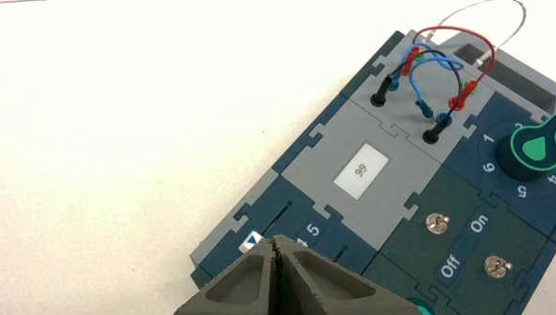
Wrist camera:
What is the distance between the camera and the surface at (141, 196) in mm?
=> roughly 418 millimetres
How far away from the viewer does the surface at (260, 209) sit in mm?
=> roughly 332 millimetres
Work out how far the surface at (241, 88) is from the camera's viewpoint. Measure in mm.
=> roughly 485 millimetres
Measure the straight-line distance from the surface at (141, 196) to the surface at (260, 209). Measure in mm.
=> roughly 155 millimetres
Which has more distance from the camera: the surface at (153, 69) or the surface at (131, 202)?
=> the surface at (153, 69)
